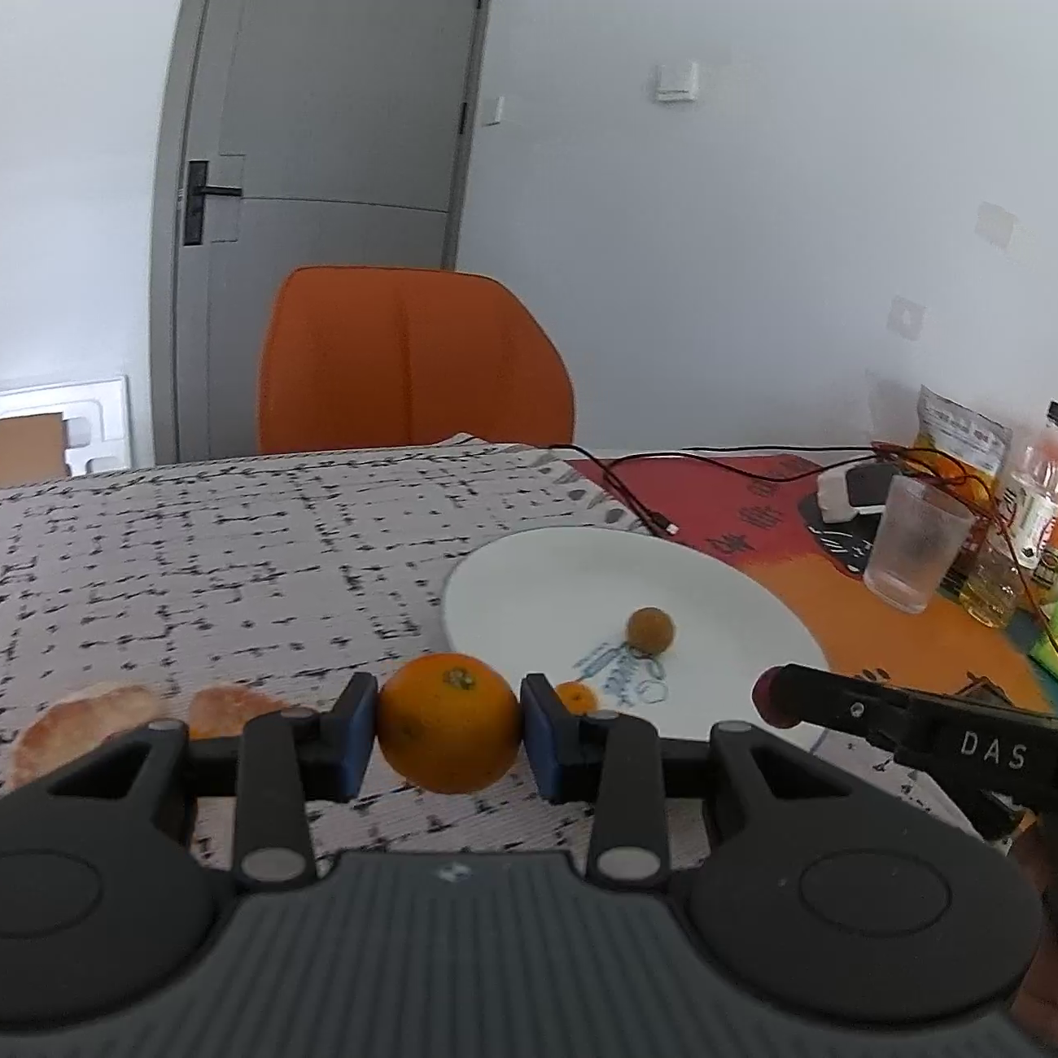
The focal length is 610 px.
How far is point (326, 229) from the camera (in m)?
1.492
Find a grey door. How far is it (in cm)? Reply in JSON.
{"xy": [329, 204], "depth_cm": 146.0}
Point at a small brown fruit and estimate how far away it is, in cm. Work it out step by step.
Location: (650, 629)
Opposite edges: (650, 607), (650, 657)
Apparent span = 657 - 607 = 50 px
True span: about 2.7 cm
Distance from the camera = focal length * true span / apparent span = 610 * 2.7 / 50 = 32.9 cm
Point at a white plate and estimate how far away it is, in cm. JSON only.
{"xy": [516, 570], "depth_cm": 33.9}
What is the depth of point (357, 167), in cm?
143.8
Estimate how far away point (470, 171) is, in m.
1.552
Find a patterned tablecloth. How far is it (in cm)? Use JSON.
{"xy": [133, 570], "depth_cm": 33.0}
